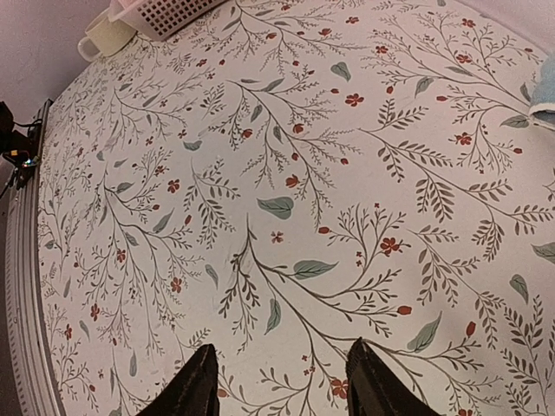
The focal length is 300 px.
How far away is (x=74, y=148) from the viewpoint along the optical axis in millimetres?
423

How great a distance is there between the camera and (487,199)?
0.18m

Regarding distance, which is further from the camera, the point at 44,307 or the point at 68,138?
the point at 68,138

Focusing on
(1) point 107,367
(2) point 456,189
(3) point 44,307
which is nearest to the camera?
(2) point 456,189

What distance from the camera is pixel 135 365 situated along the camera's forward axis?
0.23 m

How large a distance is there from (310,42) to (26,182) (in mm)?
610

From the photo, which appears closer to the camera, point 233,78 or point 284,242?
point 284,242

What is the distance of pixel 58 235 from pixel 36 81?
56.0cm

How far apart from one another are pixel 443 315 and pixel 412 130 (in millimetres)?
150

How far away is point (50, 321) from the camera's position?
290mm

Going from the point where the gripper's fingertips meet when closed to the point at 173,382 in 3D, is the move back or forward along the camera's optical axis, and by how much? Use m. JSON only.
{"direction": "back", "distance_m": 0.026}

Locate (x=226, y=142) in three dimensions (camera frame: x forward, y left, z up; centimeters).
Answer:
(29.2, 5.3, 6.4)

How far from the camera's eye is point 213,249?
0.25m

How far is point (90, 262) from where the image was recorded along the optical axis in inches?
11.77

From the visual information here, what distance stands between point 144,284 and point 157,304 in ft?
0.09

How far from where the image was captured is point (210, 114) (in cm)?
32.0

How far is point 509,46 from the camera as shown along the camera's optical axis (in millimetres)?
225

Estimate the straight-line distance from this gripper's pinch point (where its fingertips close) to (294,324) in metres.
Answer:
0.11

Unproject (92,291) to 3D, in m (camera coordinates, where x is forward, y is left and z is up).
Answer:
(0.281, 0.212, -0.098)

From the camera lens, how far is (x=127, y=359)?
234mm

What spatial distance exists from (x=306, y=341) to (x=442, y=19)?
372mm

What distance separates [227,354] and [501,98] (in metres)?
0.33

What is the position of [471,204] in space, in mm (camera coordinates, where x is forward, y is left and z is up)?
(190, -144, 1)

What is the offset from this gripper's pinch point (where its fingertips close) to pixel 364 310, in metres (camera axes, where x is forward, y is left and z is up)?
(0.096, -0.058, -0.020)

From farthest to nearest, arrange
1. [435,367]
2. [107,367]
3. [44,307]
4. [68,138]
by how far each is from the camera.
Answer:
[68,138] > [44,307] > [107,367] > [435,367]

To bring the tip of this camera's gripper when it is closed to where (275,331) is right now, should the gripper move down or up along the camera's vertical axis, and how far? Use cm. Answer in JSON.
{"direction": "down", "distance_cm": 4.0}

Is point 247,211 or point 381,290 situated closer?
point 381,290
